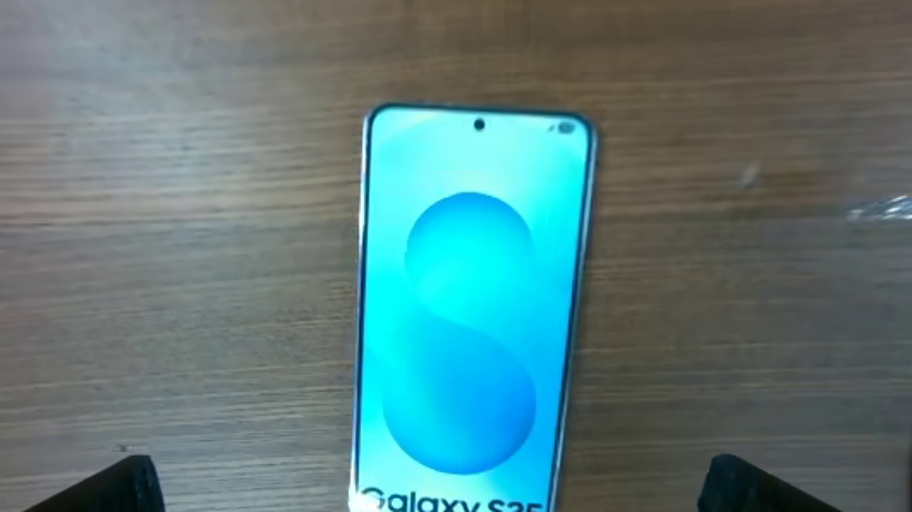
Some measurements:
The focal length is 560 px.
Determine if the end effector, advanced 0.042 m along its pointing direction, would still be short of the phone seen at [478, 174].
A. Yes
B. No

A

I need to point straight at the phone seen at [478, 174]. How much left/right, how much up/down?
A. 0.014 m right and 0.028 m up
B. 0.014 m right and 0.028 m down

A

